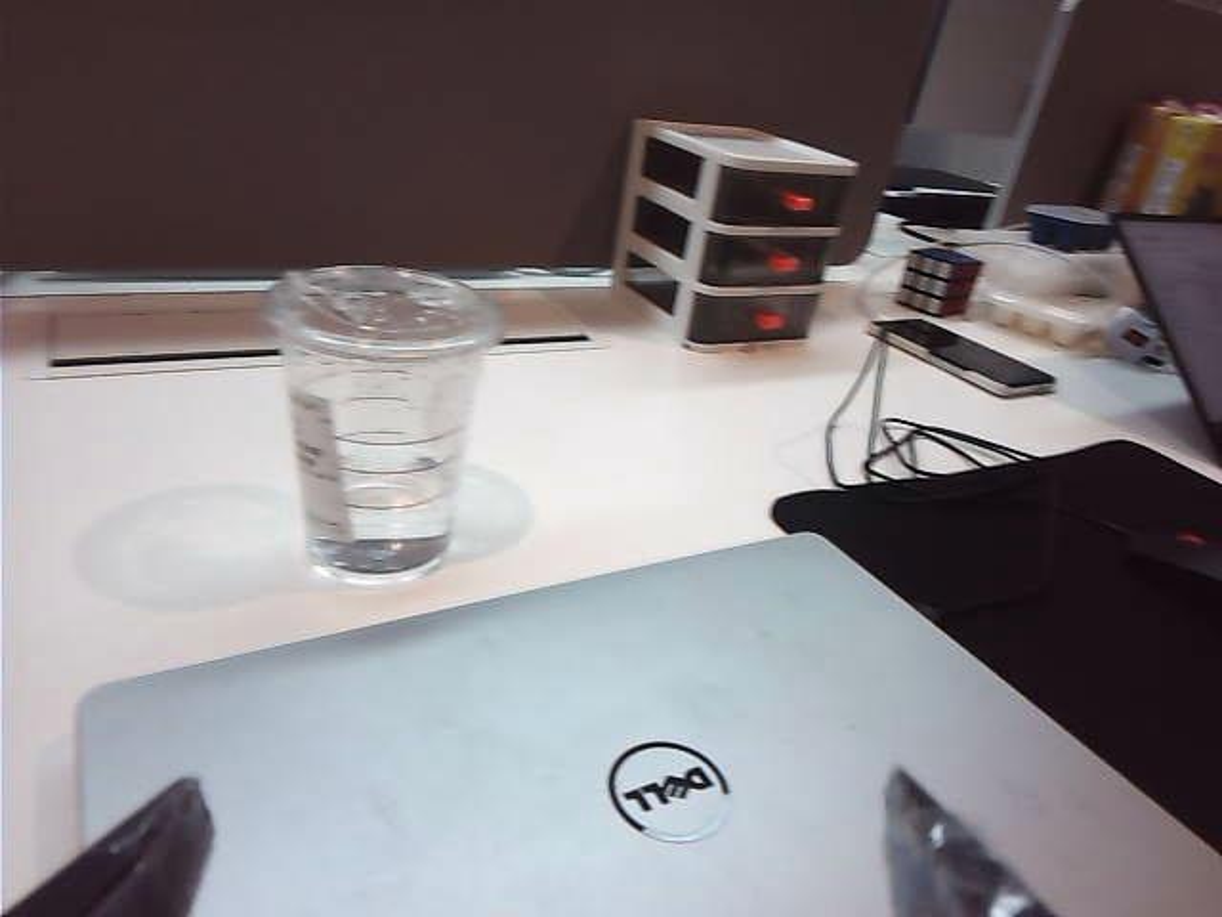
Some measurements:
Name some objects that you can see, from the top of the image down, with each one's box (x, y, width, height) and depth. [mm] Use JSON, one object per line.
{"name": "Rubik's cube", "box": [895, 246, 88, 69], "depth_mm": 911}
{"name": "clear plastic cup", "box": [265, 266, 235, 317], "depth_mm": 329}
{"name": "egg carton", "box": [970, 290, 151, 60], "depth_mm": 875}
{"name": "black smartphone", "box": [871, 319, 185, 78], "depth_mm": 762}
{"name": "black cable", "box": [825, 332, 303, 289], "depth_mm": 617}
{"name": "black desk mat", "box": [771, 441, 451, 411], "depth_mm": 469}
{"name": "silver Dell laptop", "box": [78, 535, 1144, 382], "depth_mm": 309}

